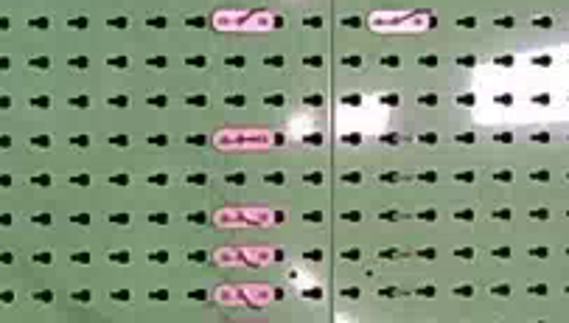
Question: depth from camera for the surface at [351, 116]
Answer: 801 millimeters

Question: Depth to the surface at [466, 18], please.
Answer: 831 millimeters

Question: What is the depth value of the surface at [533, 40]?
Answer: 847 millimeters

Question: What's the as-the-crow-flies distance from the surface at [315, 248] to the surface at [466, 18]?
Answer: 352 millimeters

Question: Estimate the real-world distance between the surface at [533, 40] and the surface at [528, 310].
Answer: 348 millimeters

Question: I'm checking: the surface at [315, 248] further than 400 millimeters from the camera? (Y/N)
Answer: Y

Question: Could you estimate how far the surface at [528, 310] is from the camera?
Answer: 855 millimeters

Question: how far is it the surface at [528, 195] to the surface at [208, 35]
Answer: 461 millimeters

